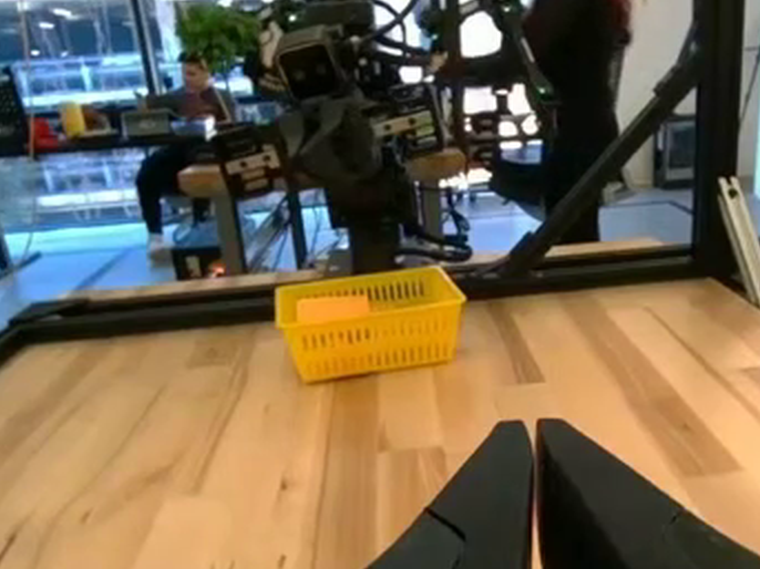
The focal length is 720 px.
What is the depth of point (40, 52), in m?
3.757
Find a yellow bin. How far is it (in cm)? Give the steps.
Pixel: (404, 335)
Edge pixels: (286, 336), (461, 311)
Span in pixels = √((461 - 286)² + (336 - 311)²) = 177 px
Physical span ≈ 14.1 cm
Distance = focal length × physical span / span in pixels = 720 × 14.1 / 177 = 57.4 cm
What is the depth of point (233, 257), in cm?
202.5
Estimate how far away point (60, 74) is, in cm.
379.6
